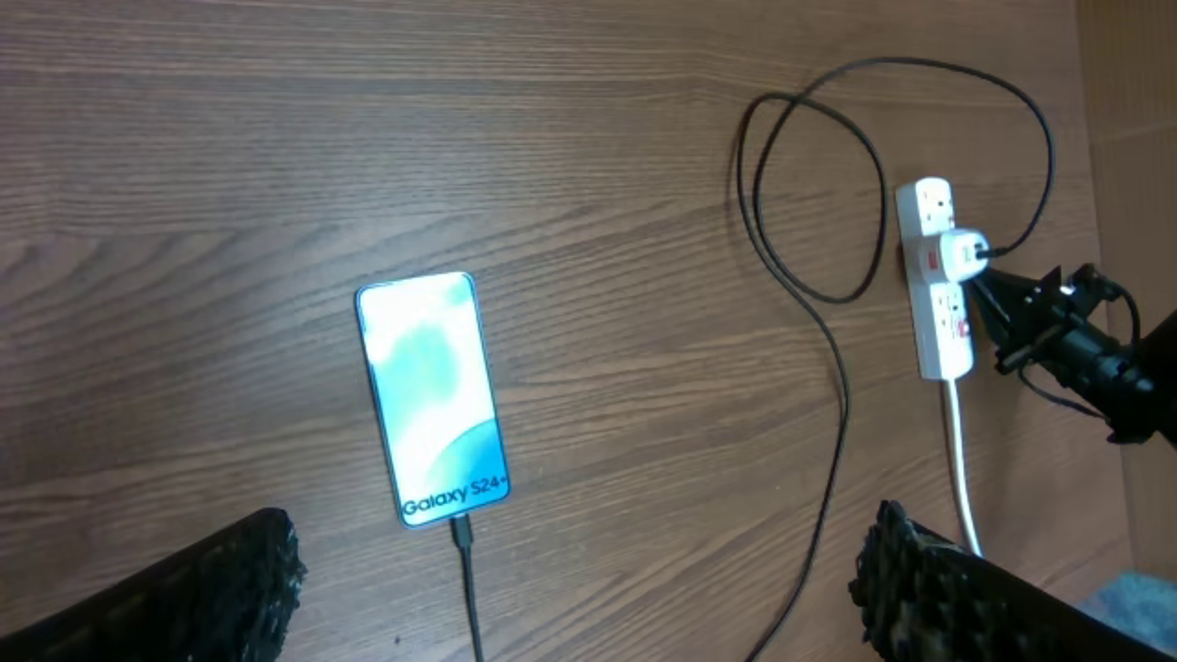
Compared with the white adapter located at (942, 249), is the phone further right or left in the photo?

Left

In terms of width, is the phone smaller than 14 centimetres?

Yes

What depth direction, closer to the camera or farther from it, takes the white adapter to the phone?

Closer

